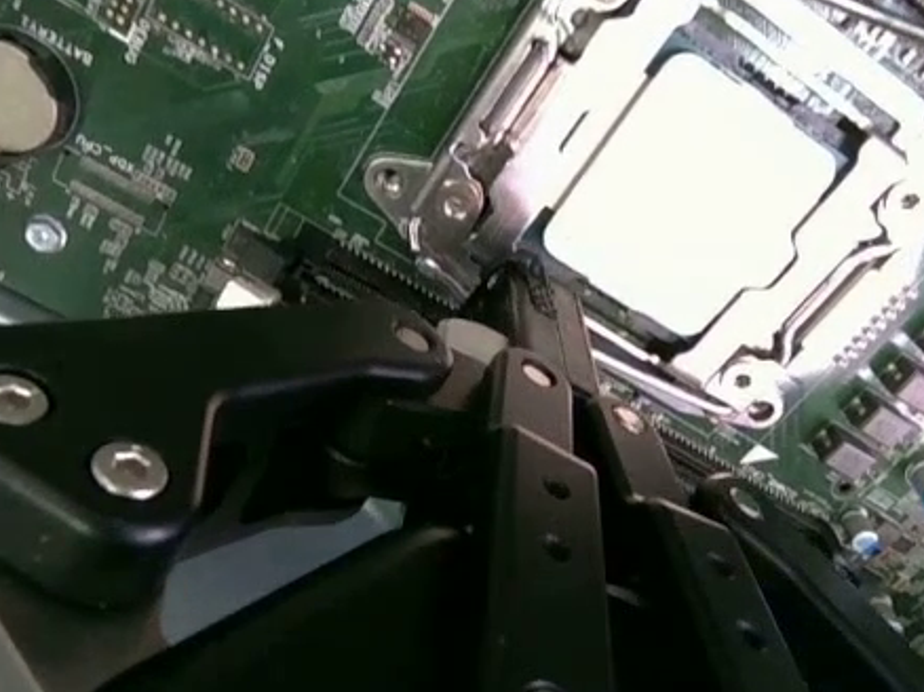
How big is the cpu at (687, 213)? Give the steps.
Real size ≈ 4.4 cm
Opposite edges: (621, 302), (769, 104)
Size in pixels = sqrt((769 - 621)^2 + (302 - 104)^2) = 247 px
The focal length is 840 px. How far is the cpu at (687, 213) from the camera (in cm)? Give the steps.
Distance = focal length * real size / size in pixels = 840 * 4.4 / 247 = 15.0 cm
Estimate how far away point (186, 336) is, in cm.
9.4
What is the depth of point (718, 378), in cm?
17.5
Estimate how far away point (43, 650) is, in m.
0.067
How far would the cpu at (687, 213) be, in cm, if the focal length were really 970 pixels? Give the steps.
Distance = focal length * real size / size in pixels = 970 * 4.4 / 247 = 17.3 cm
